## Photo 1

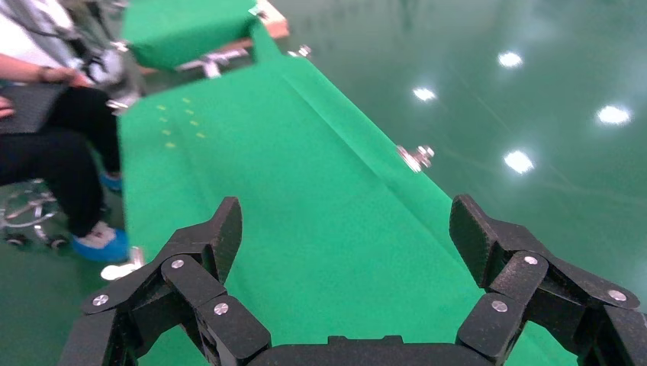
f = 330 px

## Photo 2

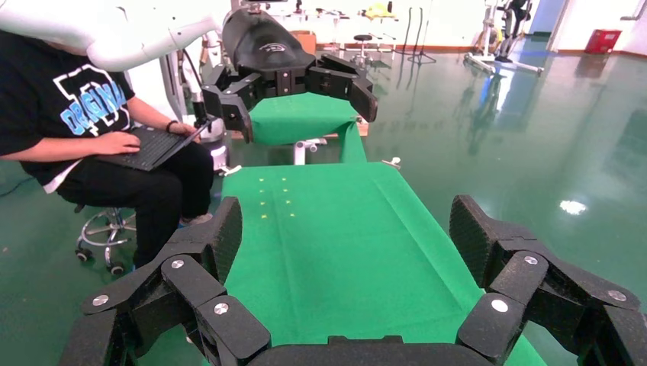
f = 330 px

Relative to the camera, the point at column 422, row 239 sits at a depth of 79.6 cm.
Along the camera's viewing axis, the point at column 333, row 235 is 80.1 cm out.
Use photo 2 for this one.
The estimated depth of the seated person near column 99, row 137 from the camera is 105.4 cm.
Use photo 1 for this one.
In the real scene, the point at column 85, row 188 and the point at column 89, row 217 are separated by 11.3 cm, point to point.
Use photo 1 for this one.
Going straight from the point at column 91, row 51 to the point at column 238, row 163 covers 127.2 cm.
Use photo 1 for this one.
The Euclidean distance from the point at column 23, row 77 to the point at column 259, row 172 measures 98.1 cm.
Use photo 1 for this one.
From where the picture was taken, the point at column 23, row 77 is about 107.2 cm away.
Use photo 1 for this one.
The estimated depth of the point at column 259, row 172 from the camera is 69.3 cm.
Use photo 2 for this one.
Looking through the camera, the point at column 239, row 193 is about 93.4 cm away.
